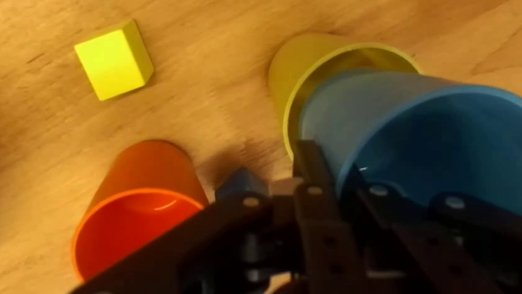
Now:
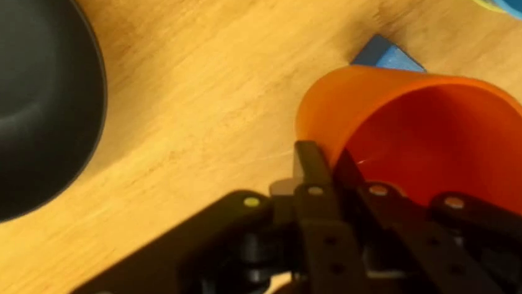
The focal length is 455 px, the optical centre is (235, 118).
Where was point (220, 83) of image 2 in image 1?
[82, 196]
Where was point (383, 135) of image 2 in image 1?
out of view
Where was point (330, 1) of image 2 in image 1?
[198, 133]
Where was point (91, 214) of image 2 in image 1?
out of view
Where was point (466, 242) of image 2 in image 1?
on the gripper
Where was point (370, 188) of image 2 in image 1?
on the gripper
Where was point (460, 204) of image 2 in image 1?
on the gripper
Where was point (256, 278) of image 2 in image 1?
on the gripper
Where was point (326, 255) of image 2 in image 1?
on the gripper
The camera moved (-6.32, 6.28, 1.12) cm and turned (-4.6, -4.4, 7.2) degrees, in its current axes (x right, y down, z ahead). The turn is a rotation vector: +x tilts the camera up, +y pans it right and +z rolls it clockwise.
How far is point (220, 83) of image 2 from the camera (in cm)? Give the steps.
In image 1: (82, 196)
Lens distortion: small
Without the rotation = (82, 196) rotated by (4.6, 4.4, -7.2) degrees = (130, 173)
Parallax in x = 130 - 220 = -90 px
Pixels from centre = 130 - 235 = -105 px
Depth = (focal length * move right - pixels from centre * move ahead) / parallax = (455 * (-6.32) - (-105) * 1.12) / (-90) = (-2875.6 - (-117.6)) / (-90) = -2758 / (-90) = 30.6 cm
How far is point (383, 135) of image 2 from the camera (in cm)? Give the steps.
In image 1: out of view, so can't triangulate
Estimated depth ~ 22.5 cm
